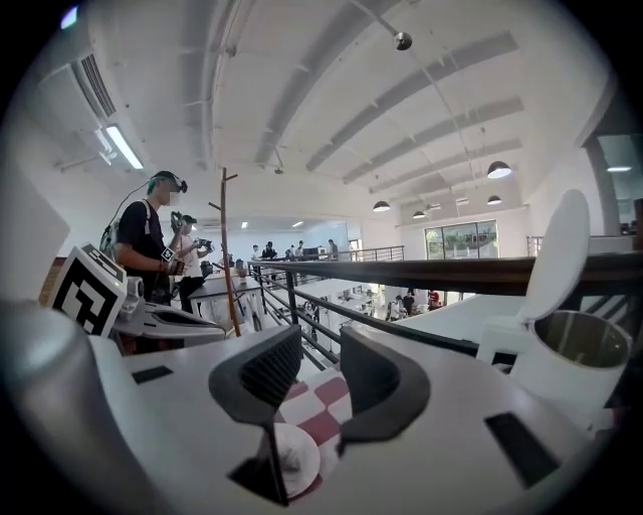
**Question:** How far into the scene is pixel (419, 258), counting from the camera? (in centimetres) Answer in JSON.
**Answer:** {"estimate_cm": 608}

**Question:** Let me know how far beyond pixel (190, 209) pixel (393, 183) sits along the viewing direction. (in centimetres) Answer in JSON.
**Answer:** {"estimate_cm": 225}

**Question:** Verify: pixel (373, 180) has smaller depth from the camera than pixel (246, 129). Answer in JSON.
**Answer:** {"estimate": false}

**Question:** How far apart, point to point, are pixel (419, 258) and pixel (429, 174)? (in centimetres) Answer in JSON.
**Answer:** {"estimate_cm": 353}

